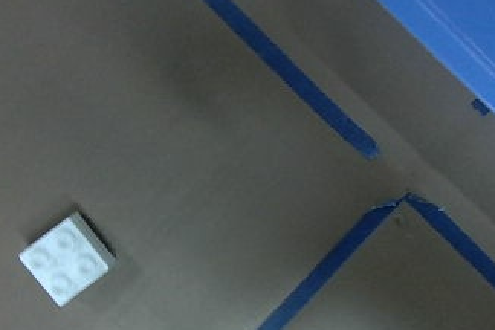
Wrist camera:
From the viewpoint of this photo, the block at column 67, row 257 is 14 inches away.
